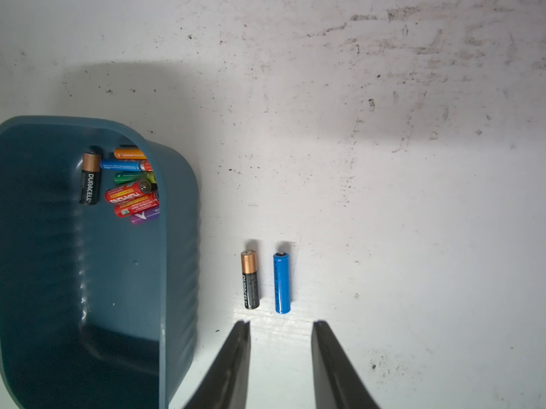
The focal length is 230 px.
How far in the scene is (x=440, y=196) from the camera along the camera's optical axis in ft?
0.584

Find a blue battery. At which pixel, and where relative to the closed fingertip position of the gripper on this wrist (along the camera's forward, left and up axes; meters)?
[281, 283], offset (0.102, -0.006, -0.013)

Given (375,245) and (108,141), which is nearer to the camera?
(375,245)

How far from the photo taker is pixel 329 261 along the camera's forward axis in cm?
20.0

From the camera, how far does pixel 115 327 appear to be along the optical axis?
249 millimetres

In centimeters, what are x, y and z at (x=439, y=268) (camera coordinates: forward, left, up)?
(18.4, -13.4, -4.8)

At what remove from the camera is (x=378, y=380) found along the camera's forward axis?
0.671 ft

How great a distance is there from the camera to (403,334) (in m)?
0.196

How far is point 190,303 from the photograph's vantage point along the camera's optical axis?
20.7 cm

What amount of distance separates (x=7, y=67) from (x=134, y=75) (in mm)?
149

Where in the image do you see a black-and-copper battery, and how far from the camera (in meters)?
(249, 279), 0.202 meters

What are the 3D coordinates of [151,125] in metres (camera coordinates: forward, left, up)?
(0.216, 0.114, 0.069)

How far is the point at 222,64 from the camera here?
19.7cm

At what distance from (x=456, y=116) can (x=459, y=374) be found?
19.6 centimetres

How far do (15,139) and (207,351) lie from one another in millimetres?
238

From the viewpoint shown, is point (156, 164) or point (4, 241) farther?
point (4, 241)

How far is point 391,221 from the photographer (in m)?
0.187

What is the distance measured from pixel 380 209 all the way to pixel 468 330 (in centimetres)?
11.7

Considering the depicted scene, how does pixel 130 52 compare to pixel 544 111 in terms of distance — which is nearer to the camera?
pixel 544 111
